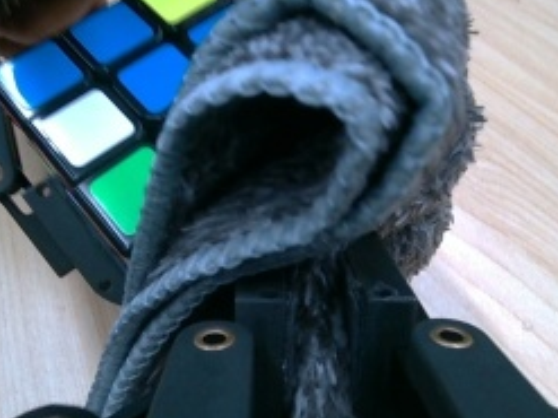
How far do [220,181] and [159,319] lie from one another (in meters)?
0.03

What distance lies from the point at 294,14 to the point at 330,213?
2.8 centimetres

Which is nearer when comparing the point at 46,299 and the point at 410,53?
the point at 410,53

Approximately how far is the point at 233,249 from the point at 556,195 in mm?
217

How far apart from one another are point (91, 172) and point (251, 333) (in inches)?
2.12

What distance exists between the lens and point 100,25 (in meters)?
0.12

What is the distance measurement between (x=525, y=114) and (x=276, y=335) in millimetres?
256

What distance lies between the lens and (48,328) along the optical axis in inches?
7.28

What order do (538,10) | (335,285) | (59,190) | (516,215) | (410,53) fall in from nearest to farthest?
(410,53) → (335,285) → (59,190) → (516,215) → (538,10)

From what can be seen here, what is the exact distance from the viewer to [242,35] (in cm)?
7.1

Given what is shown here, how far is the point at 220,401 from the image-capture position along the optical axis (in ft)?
0.19

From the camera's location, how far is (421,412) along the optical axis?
0.217ft

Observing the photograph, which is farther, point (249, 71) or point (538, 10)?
point (538, 10)

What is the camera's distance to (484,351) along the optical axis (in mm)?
66

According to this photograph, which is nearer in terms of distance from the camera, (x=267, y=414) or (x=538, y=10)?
(x=267, y=414)

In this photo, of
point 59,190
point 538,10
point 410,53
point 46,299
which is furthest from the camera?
point 538,10

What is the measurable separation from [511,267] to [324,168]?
0.17 metres

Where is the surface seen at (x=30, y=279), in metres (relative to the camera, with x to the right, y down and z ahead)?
(-0.103, 0.029, 0.199)

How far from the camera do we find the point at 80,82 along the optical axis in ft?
0.36

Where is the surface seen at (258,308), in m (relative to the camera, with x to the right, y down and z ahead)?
(-0.003, 0.015, 0.074)

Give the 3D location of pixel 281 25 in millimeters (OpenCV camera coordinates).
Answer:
(0, -26, 69)

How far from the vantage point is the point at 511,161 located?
0.25 m

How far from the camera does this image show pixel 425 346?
6.7cm
